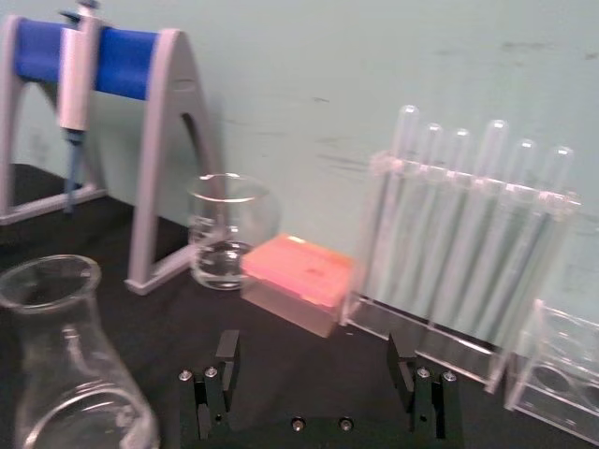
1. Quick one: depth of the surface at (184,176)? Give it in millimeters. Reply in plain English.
Approximately 540 mm.
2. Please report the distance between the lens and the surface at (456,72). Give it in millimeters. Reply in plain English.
The camera is 323 mm from the surface at (456,72).
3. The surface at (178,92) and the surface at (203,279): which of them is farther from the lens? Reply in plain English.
I think the surface at (203,279).
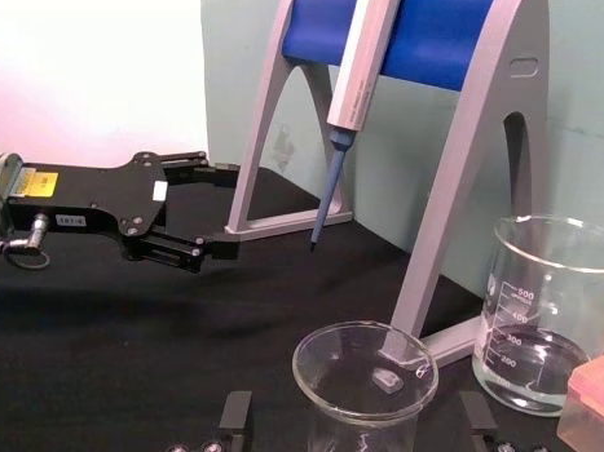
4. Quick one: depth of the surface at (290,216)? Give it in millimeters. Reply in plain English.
Approximately 631 mm.
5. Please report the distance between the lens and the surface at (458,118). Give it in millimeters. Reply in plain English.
The camera is 322 mm from the surface at (458,118).
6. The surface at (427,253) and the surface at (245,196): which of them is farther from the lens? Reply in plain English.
I think the surface at (245,196).
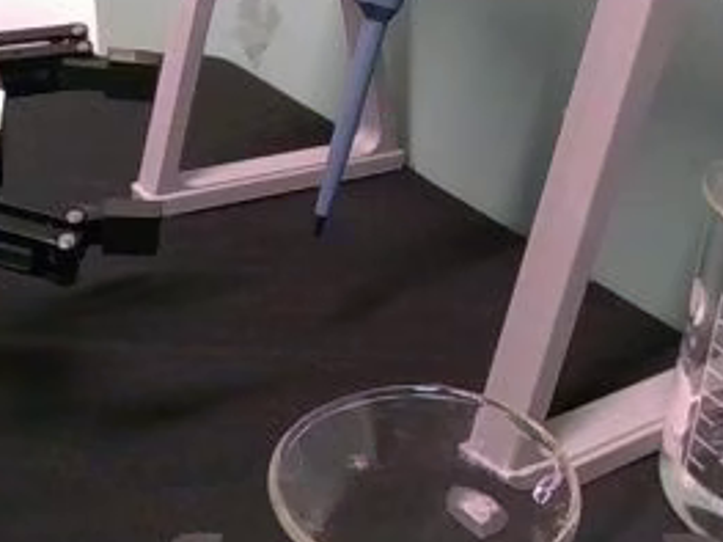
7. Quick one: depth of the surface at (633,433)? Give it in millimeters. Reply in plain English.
Approximately 400 mm.
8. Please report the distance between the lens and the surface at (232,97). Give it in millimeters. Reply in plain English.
The camera is 766 mm from the surface at (232,97).
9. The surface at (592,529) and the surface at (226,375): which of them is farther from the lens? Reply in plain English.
I think the surface at (226,375).
